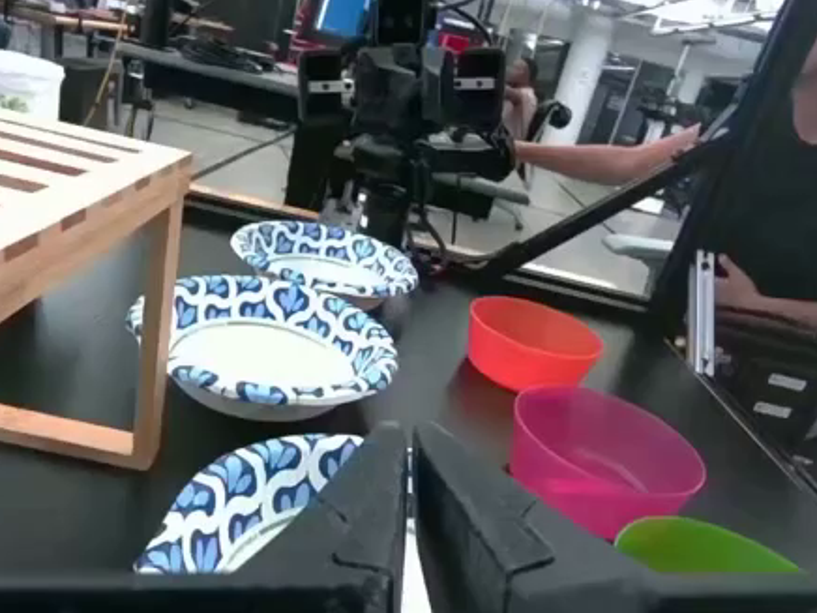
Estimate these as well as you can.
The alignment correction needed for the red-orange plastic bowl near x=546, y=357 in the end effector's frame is 145 mm to the right and 124 mm down.
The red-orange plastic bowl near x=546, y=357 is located 410 mm from the end effector's fingertips.
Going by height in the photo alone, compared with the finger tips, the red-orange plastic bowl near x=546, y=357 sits higher.
